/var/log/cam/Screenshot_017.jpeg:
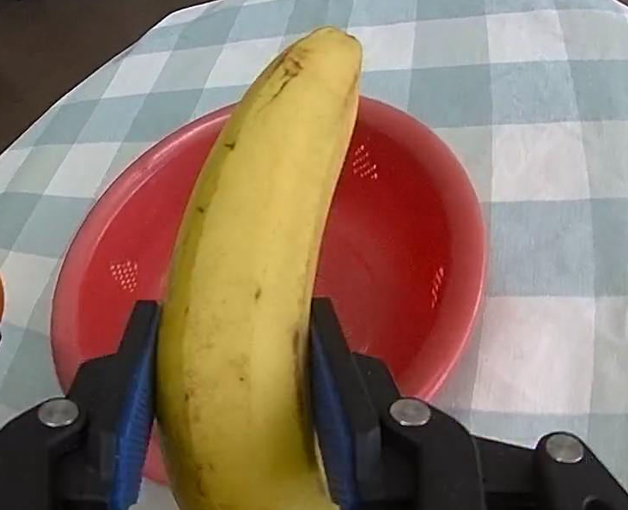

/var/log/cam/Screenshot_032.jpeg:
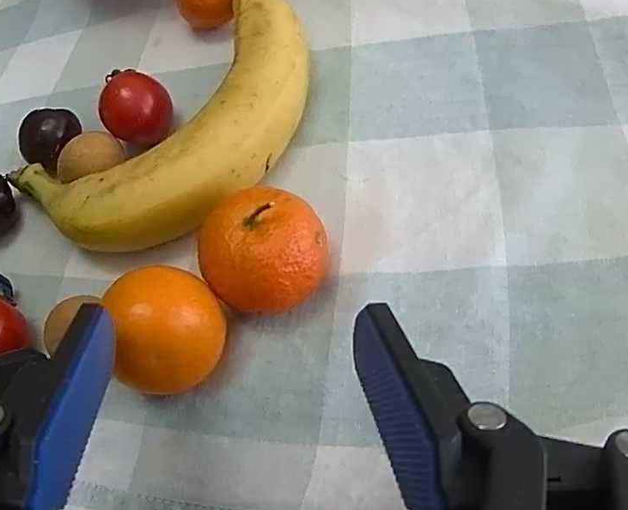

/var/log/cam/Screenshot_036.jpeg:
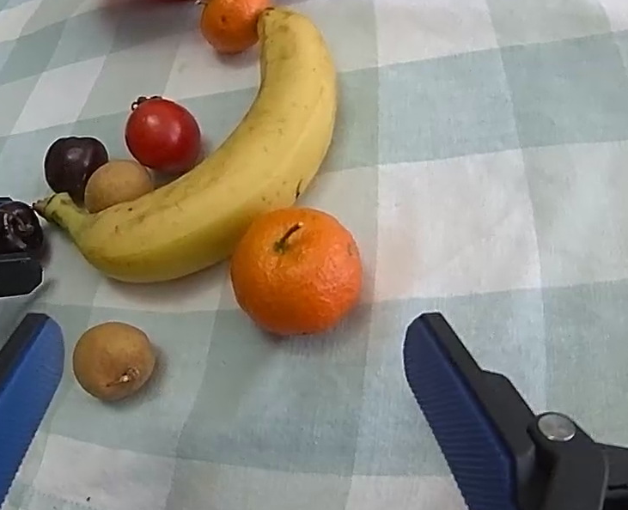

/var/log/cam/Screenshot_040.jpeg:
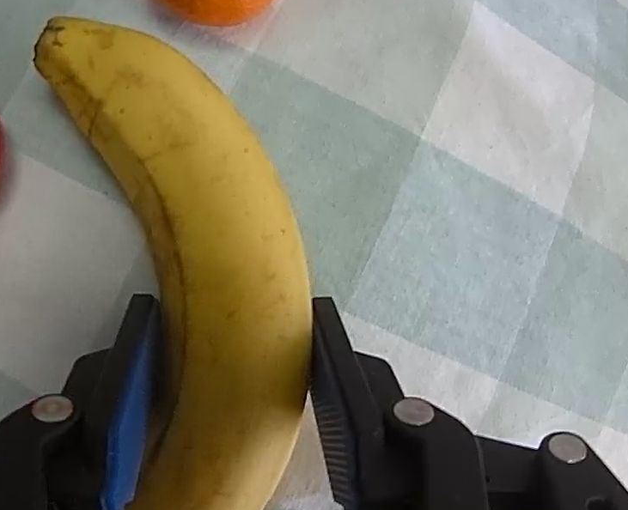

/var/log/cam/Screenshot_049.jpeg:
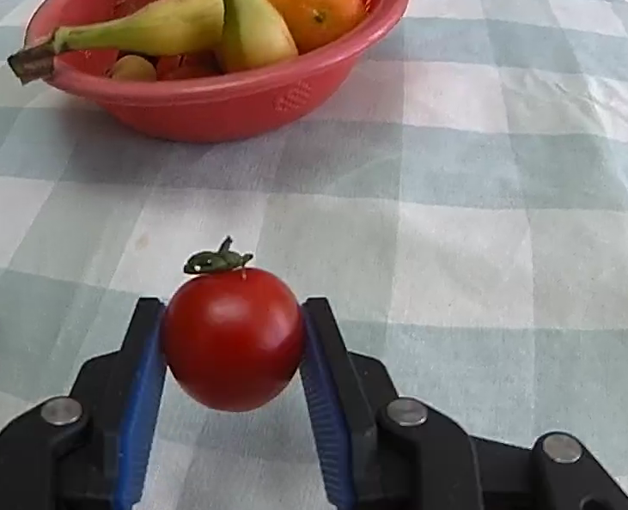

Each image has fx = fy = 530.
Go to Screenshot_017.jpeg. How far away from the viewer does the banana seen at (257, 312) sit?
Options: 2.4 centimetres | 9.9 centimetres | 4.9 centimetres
9.9 centimetres

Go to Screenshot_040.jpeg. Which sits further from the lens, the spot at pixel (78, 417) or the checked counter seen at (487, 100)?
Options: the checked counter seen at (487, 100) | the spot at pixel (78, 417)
the checked counter seen at (487, 100)

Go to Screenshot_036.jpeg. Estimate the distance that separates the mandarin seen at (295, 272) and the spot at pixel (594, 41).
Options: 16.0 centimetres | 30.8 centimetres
16.0 centimetres

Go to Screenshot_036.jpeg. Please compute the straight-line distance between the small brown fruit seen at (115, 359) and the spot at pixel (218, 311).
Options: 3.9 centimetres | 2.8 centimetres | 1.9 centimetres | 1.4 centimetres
3.9 centimetres

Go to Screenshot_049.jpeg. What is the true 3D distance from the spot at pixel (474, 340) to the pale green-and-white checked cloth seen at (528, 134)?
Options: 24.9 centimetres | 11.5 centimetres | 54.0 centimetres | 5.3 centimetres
11.5 centimetres

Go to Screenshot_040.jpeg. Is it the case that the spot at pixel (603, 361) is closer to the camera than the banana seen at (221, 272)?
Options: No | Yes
No

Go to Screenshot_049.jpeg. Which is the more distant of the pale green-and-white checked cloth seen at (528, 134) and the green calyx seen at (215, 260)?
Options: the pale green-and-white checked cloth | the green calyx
the pale green-and-white checked cloth

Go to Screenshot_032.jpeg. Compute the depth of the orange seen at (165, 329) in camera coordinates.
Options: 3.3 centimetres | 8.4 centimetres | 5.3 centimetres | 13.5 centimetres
13.5 centimetres

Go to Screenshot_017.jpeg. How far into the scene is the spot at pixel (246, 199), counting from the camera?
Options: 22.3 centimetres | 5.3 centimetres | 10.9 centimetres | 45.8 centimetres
10.9 centimetres

